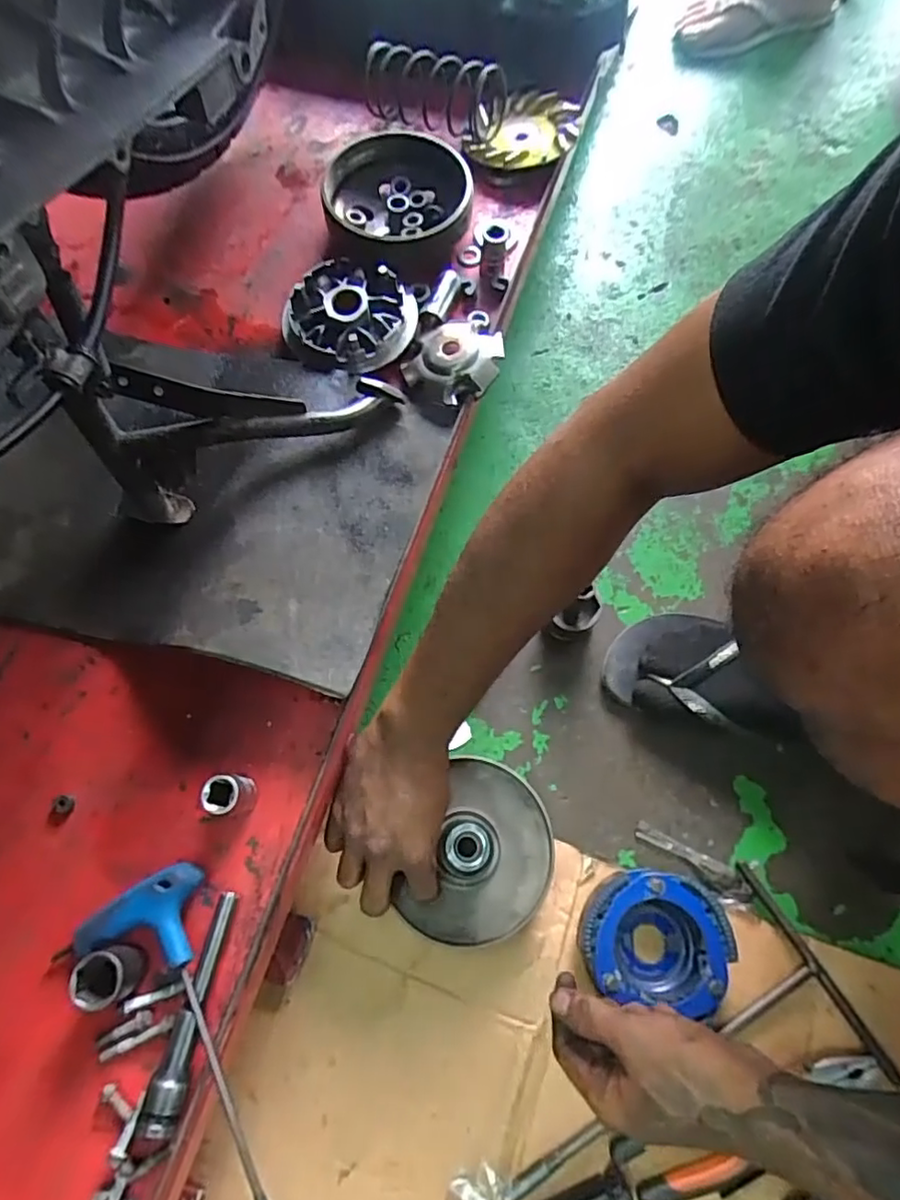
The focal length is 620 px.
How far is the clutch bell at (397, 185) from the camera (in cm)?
56.5
